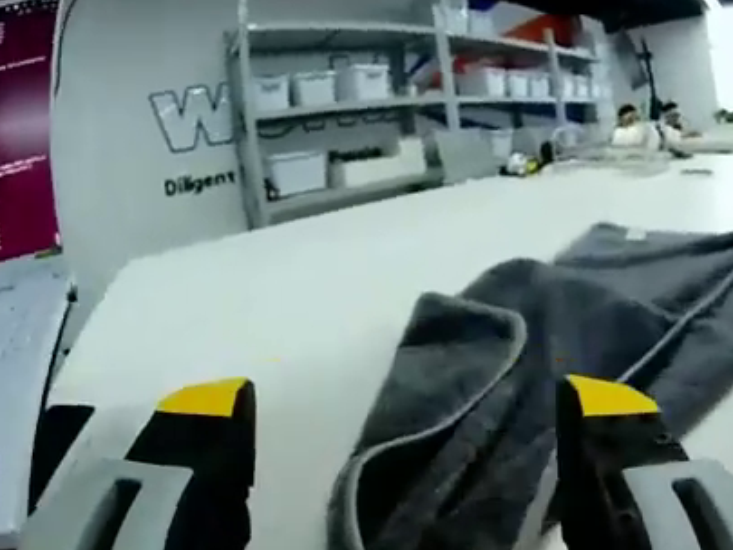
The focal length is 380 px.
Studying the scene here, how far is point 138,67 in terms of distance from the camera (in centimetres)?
206.2

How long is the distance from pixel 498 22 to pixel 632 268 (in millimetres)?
4482

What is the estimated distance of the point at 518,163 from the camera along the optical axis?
1.383m

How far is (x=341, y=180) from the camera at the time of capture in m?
2.638

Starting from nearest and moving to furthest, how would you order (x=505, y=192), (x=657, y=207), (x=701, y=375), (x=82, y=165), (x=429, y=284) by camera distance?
(x=701, y=375), (x=429, y=284), (x=657, y=207), (x=505, y=192), (x=82, y=165)

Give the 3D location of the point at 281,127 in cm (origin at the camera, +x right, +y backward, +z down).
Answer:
(-65.9, -269.2, -108.4)

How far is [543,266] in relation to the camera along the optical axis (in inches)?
13.48

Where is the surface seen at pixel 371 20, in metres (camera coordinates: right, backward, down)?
(0.002, -2.838, -2.204)

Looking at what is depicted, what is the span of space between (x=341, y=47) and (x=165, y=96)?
1448 millimetres

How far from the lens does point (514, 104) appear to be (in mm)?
3664

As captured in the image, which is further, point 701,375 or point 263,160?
point 263,160

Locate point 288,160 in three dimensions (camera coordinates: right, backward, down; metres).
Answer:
(-0.516, -2.386, -0.731)

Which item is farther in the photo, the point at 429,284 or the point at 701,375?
the point at 429,284

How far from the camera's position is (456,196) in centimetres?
116.9

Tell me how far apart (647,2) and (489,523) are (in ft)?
20.882

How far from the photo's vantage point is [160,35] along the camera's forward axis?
81.95 inches

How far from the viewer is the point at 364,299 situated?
1.597 ft

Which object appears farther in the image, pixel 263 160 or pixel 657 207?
pixel 263 160

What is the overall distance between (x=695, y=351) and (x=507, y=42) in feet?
11.855

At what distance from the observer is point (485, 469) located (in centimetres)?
18.2

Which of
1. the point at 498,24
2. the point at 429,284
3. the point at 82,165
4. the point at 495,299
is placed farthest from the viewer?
the point at 498,24

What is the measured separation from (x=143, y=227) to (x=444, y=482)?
2709 millimetres

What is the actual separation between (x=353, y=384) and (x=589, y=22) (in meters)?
5.937
